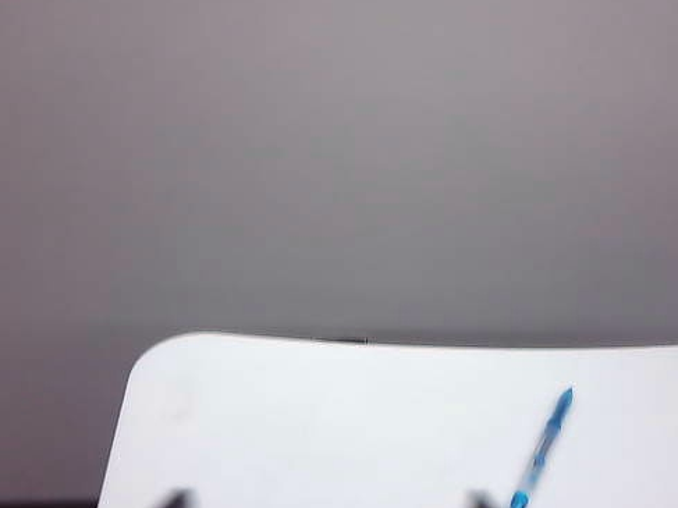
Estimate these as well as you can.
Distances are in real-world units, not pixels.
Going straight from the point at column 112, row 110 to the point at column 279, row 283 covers 306mm.
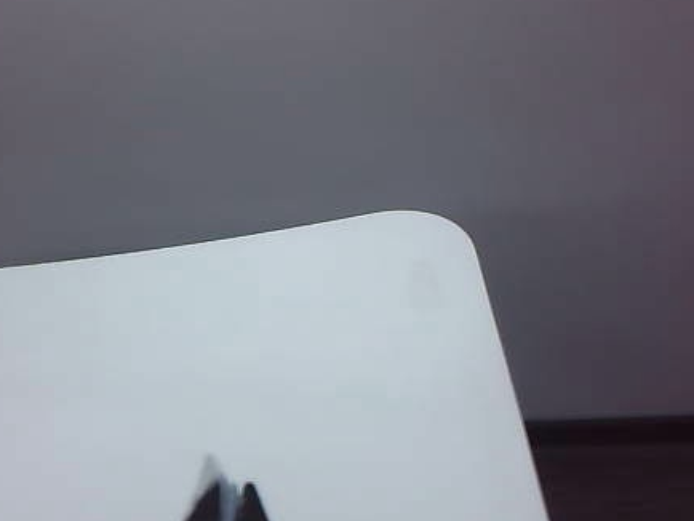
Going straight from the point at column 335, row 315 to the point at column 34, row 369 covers 175mm.
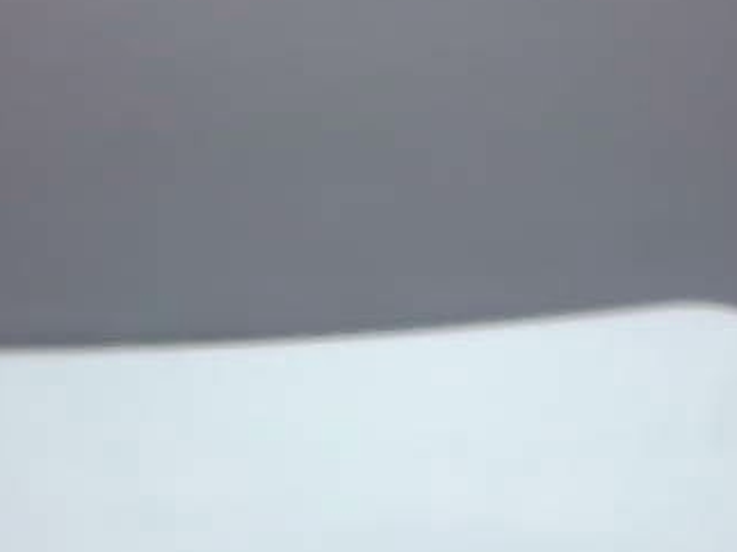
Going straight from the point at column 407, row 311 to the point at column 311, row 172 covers 149mm.
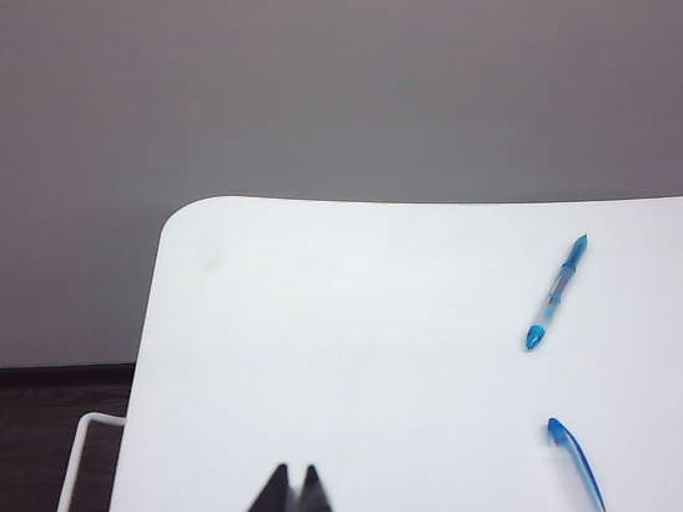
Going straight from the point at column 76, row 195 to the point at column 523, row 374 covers 751mm.
